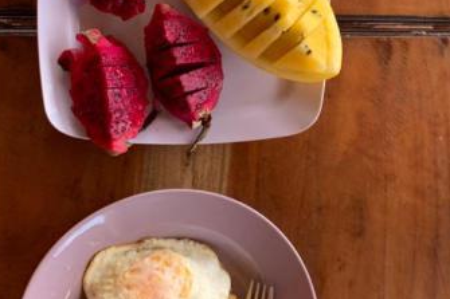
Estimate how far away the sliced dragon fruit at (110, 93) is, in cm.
72.5
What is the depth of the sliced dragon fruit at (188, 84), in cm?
74.6
